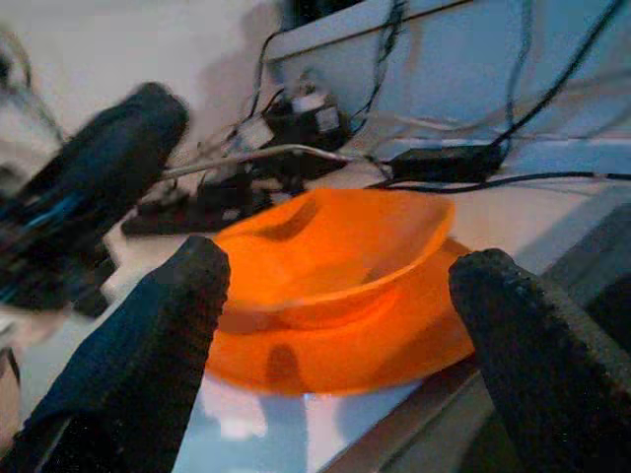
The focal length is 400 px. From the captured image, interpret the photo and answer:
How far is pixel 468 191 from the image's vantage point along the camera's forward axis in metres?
0.454

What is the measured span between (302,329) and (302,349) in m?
0.017

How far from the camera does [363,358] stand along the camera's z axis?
9.46 inches

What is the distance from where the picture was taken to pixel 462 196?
1.463 ft

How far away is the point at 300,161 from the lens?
642 millimetres

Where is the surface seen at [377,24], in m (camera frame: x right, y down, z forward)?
(0.086, -0.281, 0.534)

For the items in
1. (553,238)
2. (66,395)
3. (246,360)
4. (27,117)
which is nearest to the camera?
(66,395)

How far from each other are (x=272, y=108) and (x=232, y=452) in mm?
572

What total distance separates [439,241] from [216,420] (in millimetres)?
172

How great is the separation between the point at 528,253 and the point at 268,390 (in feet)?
0.756

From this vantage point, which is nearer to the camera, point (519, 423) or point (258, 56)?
point (519, 423)

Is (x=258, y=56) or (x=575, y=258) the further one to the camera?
(x=258, y=56)

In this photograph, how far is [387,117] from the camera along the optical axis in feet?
1.978

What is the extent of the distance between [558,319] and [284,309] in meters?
0.163

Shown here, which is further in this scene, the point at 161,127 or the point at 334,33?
the point at 334,33

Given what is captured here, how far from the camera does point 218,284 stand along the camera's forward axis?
92mm

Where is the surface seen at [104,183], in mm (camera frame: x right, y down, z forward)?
(-85, -19, 159)

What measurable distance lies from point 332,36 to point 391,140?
19.0cm

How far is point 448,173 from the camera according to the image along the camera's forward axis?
48.7 cm

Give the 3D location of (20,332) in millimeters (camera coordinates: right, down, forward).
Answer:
(-120, 42, 160)

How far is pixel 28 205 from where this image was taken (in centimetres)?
15.0

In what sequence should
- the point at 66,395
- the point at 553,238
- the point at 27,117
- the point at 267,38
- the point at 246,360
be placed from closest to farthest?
the point at 66,395
the point at 246,360
the point at 553,238
the point at 27,117
the point at 267,38

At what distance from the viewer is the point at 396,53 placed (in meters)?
0.550
